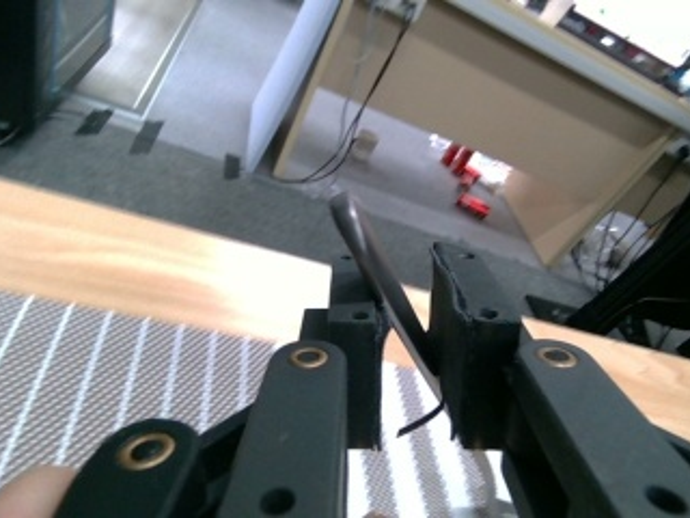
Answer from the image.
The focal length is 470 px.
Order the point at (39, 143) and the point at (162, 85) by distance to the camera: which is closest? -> the point at (39, 143)
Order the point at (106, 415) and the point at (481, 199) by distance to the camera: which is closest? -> the point at (106, 415)
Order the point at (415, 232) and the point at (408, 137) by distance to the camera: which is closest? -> the point at (415, 232)
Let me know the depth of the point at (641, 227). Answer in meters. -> 2.01 metres
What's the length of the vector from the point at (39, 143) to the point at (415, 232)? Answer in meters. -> 1.13 metres
